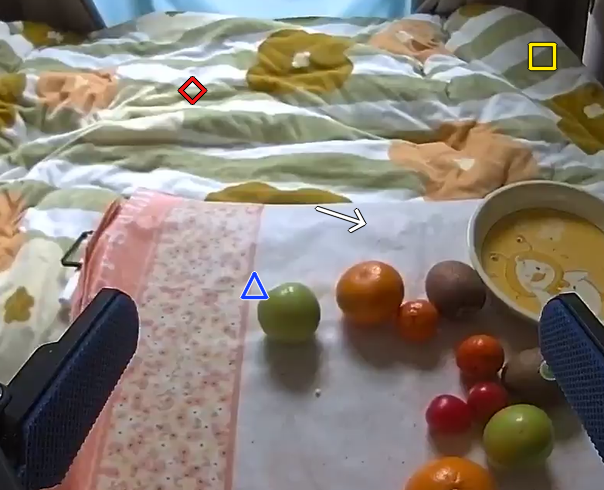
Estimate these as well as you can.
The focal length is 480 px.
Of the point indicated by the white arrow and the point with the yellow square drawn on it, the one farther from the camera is the point with the yellow square drawn on it.
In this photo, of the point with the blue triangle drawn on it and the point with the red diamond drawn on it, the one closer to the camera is the point with the blue triangle drawn on it.
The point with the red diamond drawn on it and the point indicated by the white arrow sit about 27.6 in from each other.
